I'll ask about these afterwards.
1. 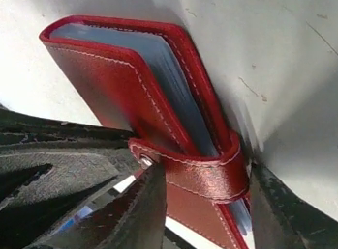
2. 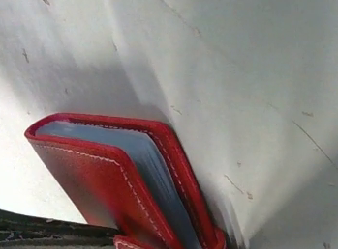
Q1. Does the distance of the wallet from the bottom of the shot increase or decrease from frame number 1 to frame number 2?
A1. decrease

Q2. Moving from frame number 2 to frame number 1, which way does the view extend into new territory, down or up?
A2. down

